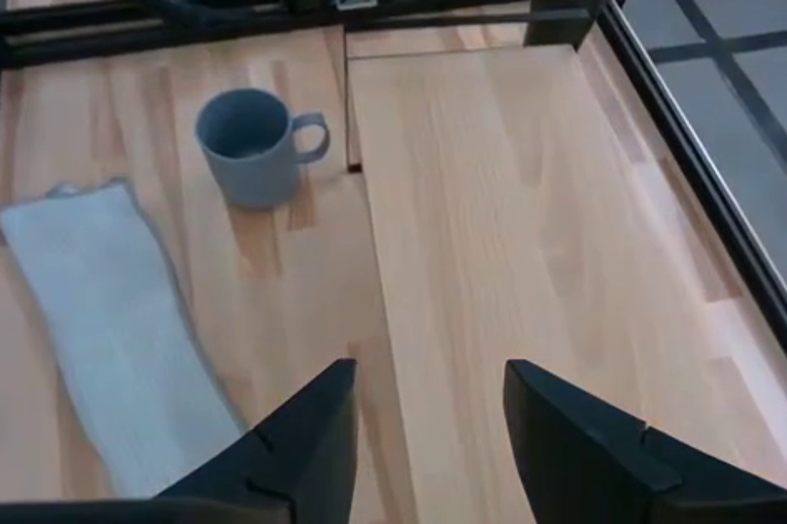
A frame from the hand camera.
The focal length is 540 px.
Q: distance from camera to the handle in cm?
A: 52.1
Q: Hey, how wide's the grey-blue mug in cm?
A: 12.0
Q: Give the depth of the grey-blue mug relative to the camera. Answer in cm.
A: 51.8
